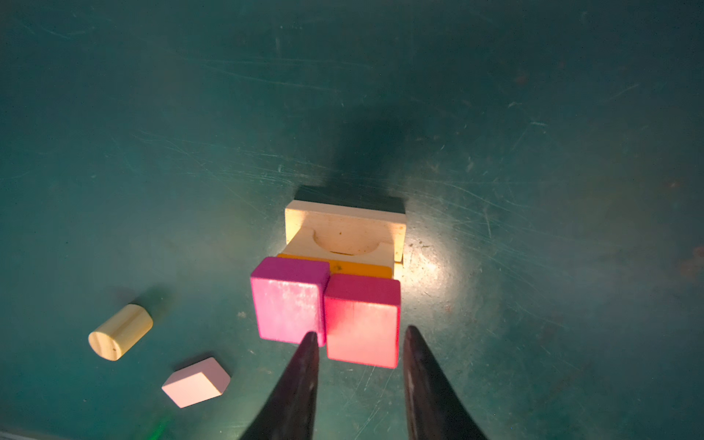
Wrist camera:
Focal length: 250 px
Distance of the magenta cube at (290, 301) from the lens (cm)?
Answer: 9.8 centimetres.
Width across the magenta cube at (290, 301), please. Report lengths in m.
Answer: 0.029 metres.
